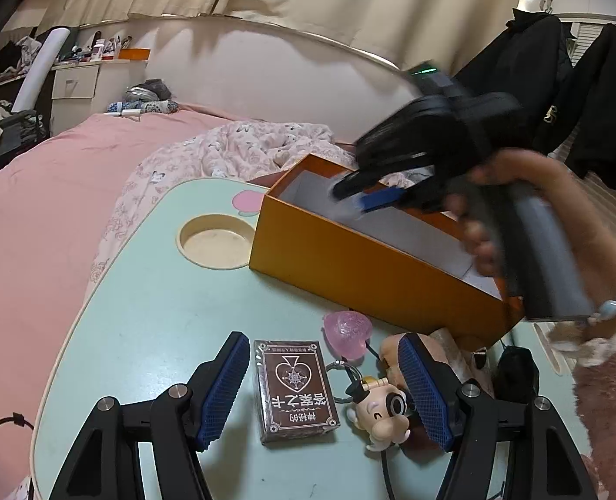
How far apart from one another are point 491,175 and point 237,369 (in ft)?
0.541

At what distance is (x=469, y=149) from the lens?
0.130 meters

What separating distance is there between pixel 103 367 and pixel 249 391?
3.47 inches

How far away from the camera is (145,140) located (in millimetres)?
772

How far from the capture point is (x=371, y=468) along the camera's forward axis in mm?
110

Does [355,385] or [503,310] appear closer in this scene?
[355,385]

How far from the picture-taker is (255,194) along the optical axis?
304 mm

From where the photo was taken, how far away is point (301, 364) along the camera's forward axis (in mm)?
137

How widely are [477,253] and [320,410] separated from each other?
124 mm

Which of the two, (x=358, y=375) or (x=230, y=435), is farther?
(x=358, y=375)

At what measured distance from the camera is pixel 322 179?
0.879ft

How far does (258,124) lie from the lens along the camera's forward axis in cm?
102.8

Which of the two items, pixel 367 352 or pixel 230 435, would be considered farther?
pixel 367 352

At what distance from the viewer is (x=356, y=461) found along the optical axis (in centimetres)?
11.3

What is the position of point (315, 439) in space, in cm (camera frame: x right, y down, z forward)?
(0.3, 10.3, 11.9)

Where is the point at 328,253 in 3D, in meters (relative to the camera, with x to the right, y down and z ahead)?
(0.014, 0.002, 0.188)

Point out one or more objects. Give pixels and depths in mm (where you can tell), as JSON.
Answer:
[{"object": "pink bed", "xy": [63, 186]}, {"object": "brown plush", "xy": [393, 351]}, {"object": "mint table", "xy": [149, 307], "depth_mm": 151}, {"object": "orange box", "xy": [358, 264], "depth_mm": 187}, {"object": "pink heart", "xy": [348, 332], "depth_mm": 179}, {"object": "brown card deck", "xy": [295, 390], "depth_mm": 124}]

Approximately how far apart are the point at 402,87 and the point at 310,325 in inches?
56.06
